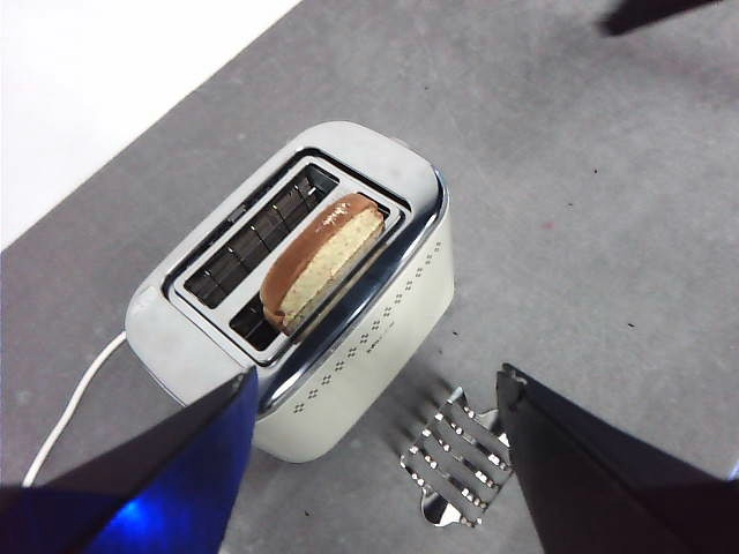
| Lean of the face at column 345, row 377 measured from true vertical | 0° |
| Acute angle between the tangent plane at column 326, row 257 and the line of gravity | 4° |
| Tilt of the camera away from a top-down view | 30° |
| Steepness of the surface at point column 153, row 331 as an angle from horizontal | 3° |
